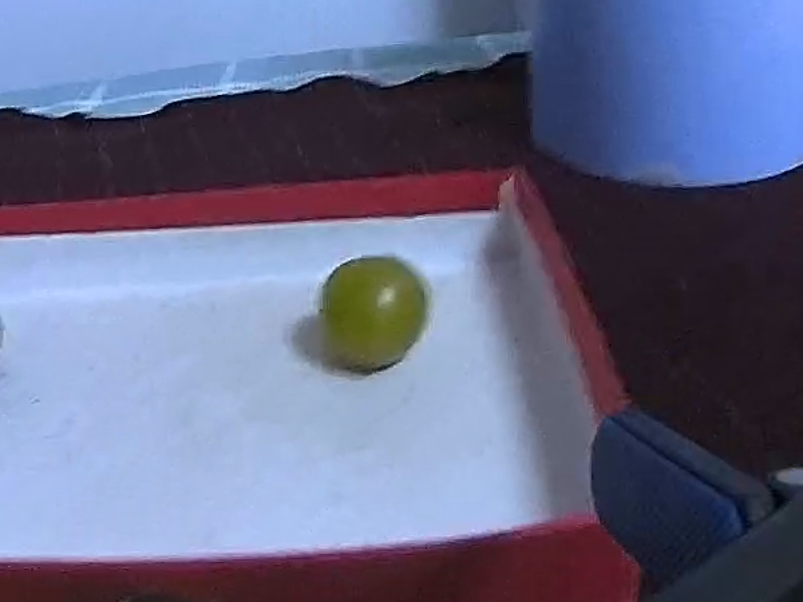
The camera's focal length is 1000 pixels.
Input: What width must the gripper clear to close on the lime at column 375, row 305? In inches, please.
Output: 1.3 in.
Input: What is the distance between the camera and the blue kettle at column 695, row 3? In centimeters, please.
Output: 39.1 cm.
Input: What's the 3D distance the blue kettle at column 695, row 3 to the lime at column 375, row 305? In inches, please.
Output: 8.3 in.
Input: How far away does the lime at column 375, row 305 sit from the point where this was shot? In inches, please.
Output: 11.5 in.
